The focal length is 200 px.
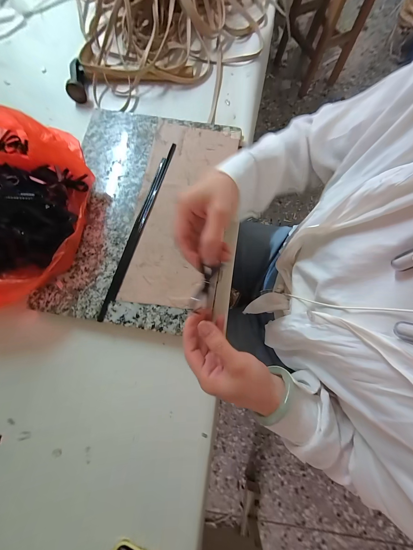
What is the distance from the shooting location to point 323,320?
227mm

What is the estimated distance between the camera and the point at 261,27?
17.17 inches

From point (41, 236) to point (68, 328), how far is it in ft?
0.468

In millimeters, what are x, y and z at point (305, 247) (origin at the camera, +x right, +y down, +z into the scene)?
(145, -40, 290)

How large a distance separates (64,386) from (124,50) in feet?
2.255

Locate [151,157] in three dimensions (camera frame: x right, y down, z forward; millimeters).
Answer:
(-97, -209, 351)

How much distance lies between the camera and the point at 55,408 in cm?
30.7

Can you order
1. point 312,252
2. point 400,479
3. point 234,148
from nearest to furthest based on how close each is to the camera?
point 400,479 < point 312,252 < point 234,148

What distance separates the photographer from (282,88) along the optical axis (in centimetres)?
136.9

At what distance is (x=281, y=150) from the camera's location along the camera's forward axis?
0.874ft

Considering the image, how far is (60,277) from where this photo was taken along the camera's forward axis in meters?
0.305

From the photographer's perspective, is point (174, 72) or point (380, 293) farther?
point (174, 72)

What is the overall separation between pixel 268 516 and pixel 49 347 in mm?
1195

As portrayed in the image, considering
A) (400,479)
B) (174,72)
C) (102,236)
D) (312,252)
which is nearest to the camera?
(400,479)

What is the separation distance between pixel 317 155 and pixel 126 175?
0.300 metres

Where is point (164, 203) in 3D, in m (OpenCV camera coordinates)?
(-0.070, -0.120, 0.330)

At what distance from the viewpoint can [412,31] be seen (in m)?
1.287

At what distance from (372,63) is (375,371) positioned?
87.61 inches

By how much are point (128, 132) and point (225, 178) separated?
261 mm

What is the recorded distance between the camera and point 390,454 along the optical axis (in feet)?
0.600

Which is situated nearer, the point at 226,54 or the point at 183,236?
the point at 183,236

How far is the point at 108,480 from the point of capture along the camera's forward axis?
27.0 cm
